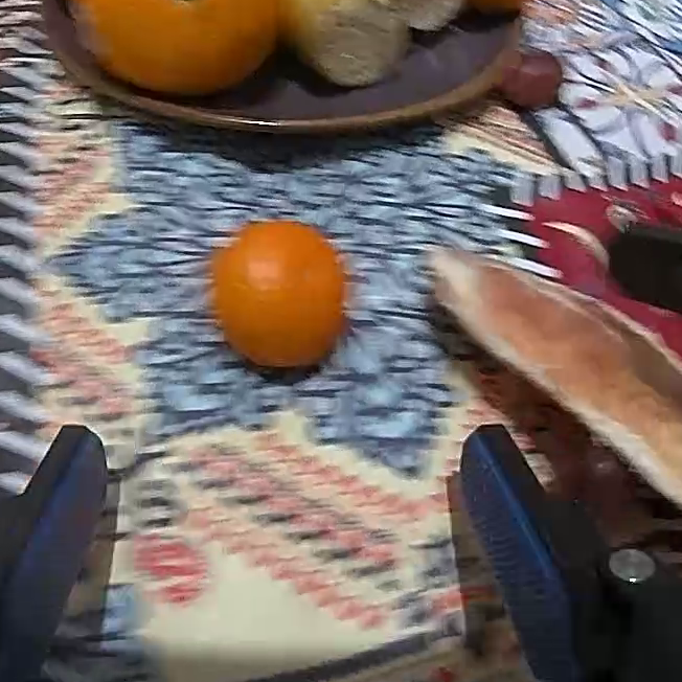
- If the aim is to nudge the loose small orange @ column 280, row 294 so it ends up further from the dark red fruit @ column 531, row 76, should the gripper contact the loose small orange @ column 280, row 294 on its right or left side from the camera's perspective?
- right
- If a box is put right beside the dark red fruit @ column 531, row 76 on its left-hand side in the picture, is it horizontally closer to the loose small orange @ column 280, row 294 than the dark red fruit @ column 531, row 76 is?
- yes
- In a depth image where larger numbers mean farther from the camera, which would have the smaller value, the dark red fruit @ column 531, row 76 or the loose small orange @ column 280, row 294?
- the loose small orange
